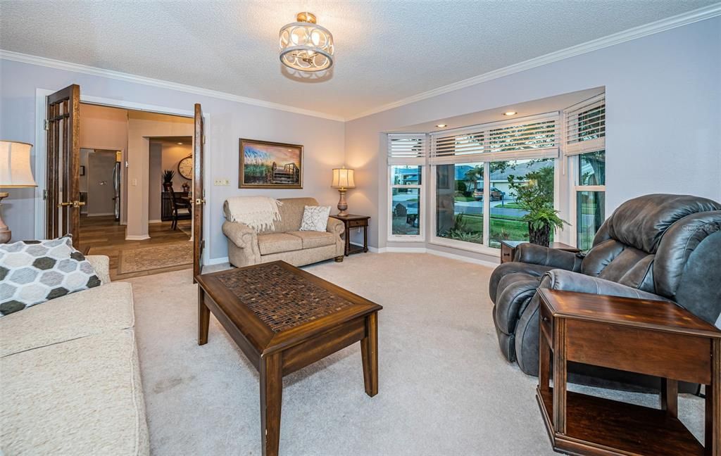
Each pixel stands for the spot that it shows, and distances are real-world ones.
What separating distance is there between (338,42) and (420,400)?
9.43ft

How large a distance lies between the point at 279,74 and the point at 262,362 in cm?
334

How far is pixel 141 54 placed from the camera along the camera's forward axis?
3.05 metres

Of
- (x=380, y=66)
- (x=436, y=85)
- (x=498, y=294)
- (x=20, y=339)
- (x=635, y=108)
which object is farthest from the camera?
(x=436, y=85)

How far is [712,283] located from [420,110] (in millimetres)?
3645

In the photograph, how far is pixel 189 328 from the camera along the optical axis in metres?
2.33

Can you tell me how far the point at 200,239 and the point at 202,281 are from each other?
5.83 ft

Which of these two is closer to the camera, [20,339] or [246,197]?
[20,339]

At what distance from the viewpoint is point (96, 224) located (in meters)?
7.95

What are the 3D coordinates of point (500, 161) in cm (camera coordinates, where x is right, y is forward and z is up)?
(195, 424, 92)

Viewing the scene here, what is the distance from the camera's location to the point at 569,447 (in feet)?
4.04

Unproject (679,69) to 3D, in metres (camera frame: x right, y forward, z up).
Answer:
(2.47, 2.37, 1.23)

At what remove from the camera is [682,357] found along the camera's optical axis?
1.11 meters

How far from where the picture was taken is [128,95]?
3623mm

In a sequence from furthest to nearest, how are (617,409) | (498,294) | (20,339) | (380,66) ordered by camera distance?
(380,66) > (498,294) > (617,409) > (20,339)

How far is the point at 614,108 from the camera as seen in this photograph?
2.69 metres

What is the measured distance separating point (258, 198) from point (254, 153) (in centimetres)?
72

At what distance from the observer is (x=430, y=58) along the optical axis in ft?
10.1

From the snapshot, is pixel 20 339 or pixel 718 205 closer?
pixel 20 339

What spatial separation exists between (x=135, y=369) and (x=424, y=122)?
13.7 ft

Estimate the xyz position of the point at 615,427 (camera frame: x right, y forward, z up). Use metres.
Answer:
(1.09, 1.31, -0.86)

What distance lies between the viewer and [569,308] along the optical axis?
125cm

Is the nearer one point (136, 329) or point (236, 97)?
point (136, 329)
